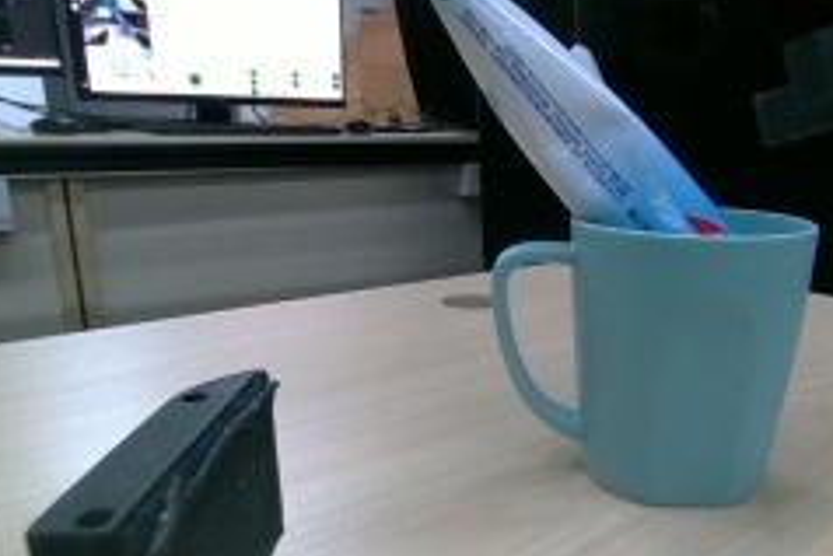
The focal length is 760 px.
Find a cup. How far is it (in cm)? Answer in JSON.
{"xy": [687, 302], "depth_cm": 25.0}
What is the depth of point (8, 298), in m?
1.298
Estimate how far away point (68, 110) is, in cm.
160.2
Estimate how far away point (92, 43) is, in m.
1.566
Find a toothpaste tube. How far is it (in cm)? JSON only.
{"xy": [596, 152], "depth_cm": 28.1}
